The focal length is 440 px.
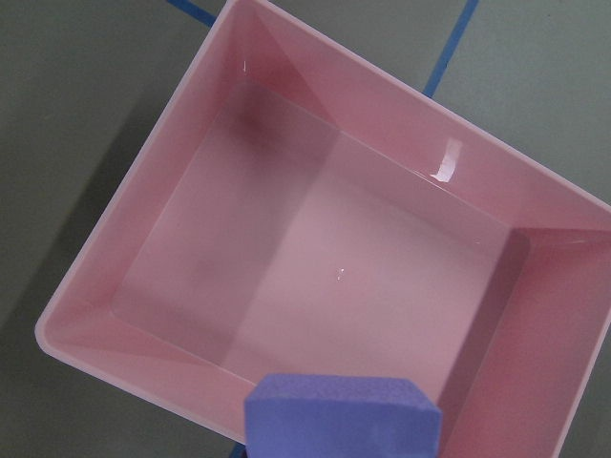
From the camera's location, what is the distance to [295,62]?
31.9 cm

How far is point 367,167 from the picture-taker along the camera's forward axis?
15.14 inches

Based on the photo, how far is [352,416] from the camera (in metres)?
0.12

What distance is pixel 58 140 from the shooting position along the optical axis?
0.35 metres

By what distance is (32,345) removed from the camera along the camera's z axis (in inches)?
13.18

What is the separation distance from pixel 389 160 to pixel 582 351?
8.09 inches

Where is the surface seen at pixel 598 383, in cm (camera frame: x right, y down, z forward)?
(27.4, 14.3, 41.2)

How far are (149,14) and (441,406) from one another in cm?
41.2

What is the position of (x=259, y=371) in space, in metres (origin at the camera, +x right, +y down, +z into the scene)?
(-0.037, 0.114, 0.359)

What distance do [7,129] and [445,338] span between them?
395 mm

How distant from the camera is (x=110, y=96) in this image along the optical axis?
0.35 meters

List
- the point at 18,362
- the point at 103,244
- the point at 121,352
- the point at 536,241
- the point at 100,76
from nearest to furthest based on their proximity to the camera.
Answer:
the point at 103,244
the point at 121,352
the point at 18,362
the point at 100,76
the point at 536,241

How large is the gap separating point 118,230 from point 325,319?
0.585ft

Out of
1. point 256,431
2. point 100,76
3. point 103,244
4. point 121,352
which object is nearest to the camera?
point 256,431

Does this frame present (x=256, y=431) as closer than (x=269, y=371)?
Yes

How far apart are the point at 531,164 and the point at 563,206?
0.187 feet

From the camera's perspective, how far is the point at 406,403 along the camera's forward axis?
11.8cm

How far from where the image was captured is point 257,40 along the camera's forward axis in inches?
12.38

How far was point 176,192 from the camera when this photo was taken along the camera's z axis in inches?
14.10

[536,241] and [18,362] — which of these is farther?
[536,241]

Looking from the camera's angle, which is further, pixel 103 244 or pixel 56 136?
pixel 56 136

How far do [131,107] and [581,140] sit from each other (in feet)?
1.35

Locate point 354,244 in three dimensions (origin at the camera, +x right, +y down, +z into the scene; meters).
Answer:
(0.042, 0.012, 0.378)
